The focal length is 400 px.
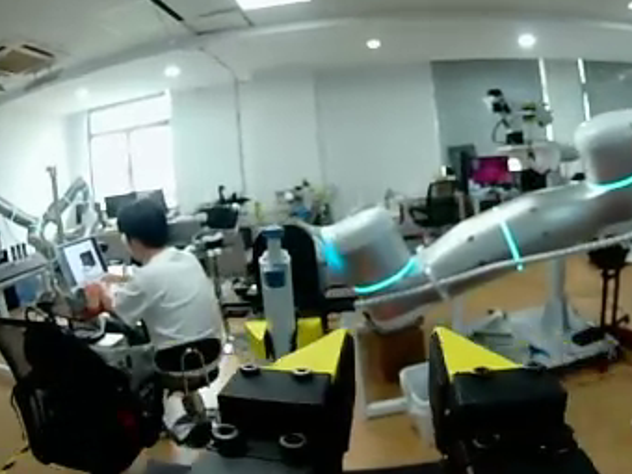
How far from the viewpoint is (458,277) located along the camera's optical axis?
1.643ft

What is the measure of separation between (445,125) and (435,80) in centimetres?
61.7

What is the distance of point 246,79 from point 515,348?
14.592 feet

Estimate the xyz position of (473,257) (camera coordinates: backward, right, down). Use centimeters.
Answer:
(-50.8, 21.2, 3.1)

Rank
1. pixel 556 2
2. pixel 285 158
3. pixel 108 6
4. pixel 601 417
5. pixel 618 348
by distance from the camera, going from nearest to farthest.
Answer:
pixel 601 417, pixel 618 348, pixel 108 6, pixel 556 2, pixel 285 158

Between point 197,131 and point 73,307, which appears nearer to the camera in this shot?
point 73,307

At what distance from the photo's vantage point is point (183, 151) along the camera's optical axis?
5104 mm

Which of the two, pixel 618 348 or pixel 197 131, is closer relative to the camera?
pixel 618 348

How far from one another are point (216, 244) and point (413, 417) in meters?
1.70

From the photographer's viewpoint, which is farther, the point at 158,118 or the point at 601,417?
the point at 158,118

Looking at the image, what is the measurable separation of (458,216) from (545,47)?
2495 millimetres

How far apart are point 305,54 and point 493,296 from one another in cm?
323.8

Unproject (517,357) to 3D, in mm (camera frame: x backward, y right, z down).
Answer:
(-1894, 1063, 699)

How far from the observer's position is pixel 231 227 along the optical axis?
2921 mm

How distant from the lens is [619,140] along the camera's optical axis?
1.246 ft

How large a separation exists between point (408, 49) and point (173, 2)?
9.162ft

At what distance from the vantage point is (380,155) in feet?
16.18

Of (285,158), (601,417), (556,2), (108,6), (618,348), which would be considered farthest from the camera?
(285,158)

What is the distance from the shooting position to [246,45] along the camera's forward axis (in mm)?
3602

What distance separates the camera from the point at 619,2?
7.993ft

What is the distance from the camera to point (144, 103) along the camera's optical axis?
5260 mm

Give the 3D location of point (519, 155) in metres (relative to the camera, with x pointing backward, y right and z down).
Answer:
(-2.016, 1.161, -0.455)

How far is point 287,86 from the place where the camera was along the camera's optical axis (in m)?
4.85
